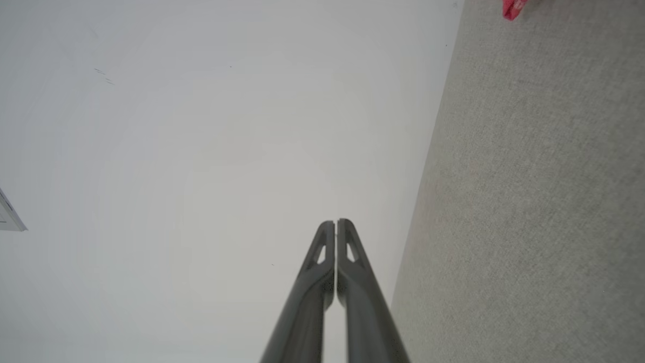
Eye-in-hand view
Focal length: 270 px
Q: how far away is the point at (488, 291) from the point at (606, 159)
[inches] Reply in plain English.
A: A string stretched from the point at (606, 159) to the point at (488, 291) would measure 5.5 in.
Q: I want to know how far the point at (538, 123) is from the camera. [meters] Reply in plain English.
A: The camera is separated from the point at (538, 123) by 0.176 m.
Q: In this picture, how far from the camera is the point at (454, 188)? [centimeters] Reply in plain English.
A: Relative to the camera, the point at (454, 188) sits at a depth of 29.6 cm.
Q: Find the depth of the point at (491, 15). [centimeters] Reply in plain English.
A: In camera coordinates, the point at (491, 15) has a depth of 24.4 cm.
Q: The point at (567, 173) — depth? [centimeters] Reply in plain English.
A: In camera coordinates, the point at (567, 173) has a depth of 15.2 cm.
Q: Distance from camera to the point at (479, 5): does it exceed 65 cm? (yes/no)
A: No
